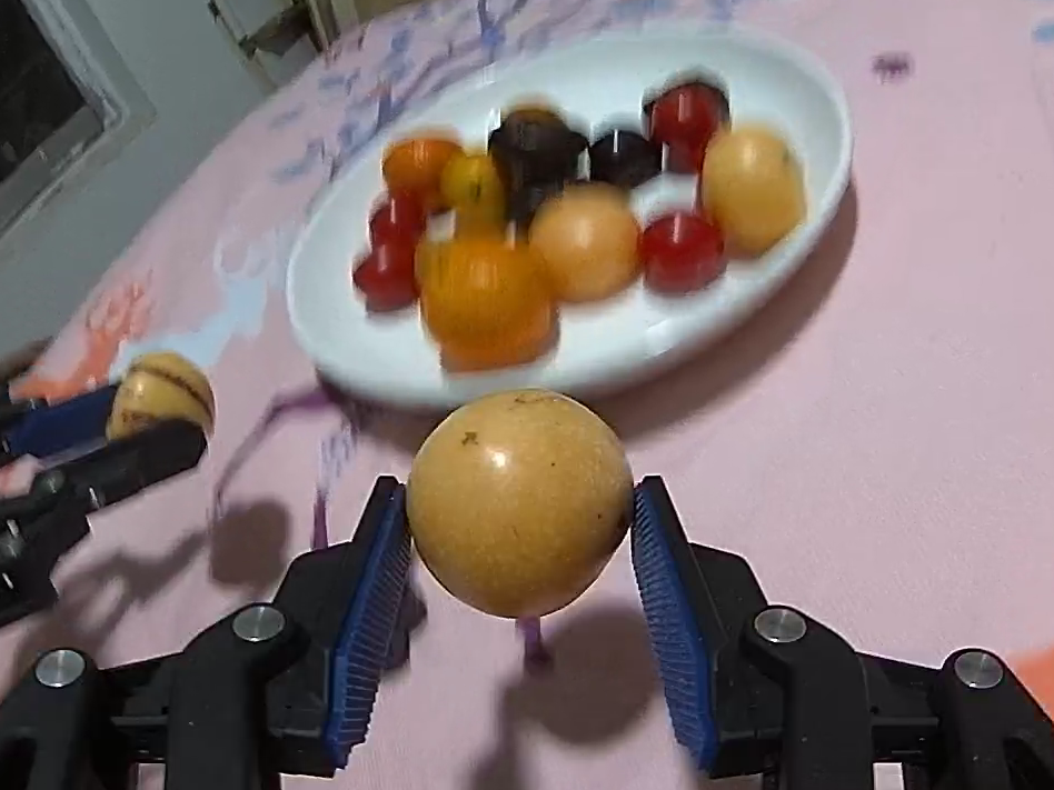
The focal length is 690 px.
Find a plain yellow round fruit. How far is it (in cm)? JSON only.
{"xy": [519, 502], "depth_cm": 10.2}
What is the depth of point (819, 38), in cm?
35.8
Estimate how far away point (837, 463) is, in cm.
18.1
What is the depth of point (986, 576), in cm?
13.8
